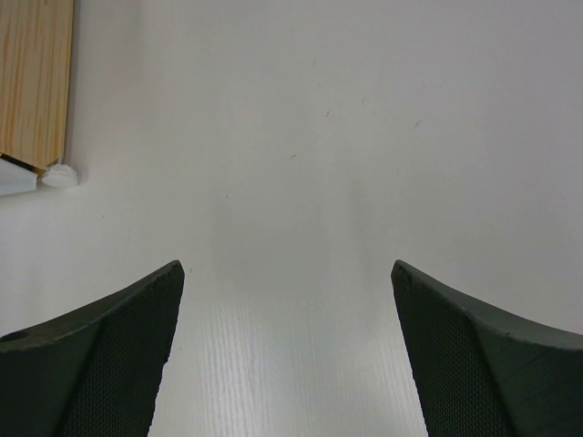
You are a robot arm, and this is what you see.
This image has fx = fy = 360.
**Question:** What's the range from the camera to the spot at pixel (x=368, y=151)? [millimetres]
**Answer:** 374

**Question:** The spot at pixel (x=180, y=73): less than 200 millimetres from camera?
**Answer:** No.

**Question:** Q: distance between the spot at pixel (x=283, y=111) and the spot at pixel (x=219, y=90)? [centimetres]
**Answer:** 9

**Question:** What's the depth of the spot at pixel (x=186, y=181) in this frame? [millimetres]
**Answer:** 404

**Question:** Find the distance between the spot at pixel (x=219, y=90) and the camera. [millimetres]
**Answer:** 425

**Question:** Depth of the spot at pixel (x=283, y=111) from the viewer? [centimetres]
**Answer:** 40

